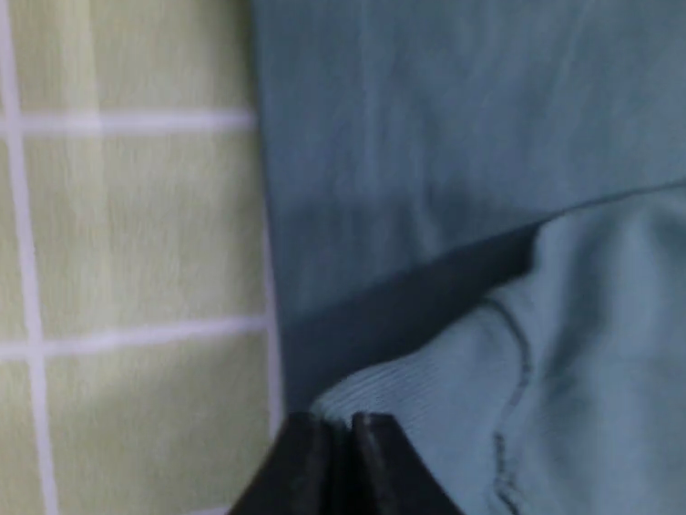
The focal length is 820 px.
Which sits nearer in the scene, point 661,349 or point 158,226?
point 158,226

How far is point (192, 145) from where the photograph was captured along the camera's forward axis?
0.544ft

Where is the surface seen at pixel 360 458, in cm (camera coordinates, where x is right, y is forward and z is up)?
(0.2, 10.0, -2.5)

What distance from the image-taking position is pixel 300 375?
6.81 inches

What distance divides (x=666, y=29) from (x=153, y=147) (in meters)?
0.112

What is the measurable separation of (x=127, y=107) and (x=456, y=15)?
69 mm

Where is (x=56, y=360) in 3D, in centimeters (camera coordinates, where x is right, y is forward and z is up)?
(-5.8, 16.7, -2.1)

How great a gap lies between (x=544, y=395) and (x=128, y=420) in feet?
0.303

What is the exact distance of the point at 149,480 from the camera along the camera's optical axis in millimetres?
176

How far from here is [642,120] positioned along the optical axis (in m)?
0.183

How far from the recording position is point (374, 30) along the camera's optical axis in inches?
6.53

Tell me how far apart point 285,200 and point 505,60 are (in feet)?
0.178

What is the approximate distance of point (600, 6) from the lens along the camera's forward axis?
0.580ft

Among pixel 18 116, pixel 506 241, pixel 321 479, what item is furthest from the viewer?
pixel 506 241

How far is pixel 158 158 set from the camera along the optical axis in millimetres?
165

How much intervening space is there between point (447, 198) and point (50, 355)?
0.089 metres

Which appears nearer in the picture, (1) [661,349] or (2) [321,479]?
(2) [321,479]

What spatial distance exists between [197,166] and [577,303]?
3.51 inches

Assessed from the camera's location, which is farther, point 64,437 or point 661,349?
point 661,349

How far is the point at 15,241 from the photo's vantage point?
0.161 m

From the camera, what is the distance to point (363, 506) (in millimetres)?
97

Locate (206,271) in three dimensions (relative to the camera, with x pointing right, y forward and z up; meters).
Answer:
(-0.029, 0.172, -0.003)

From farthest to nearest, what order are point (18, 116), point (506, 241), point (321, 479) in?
point (506, 241) → point (18, 116) → point (321, 479)
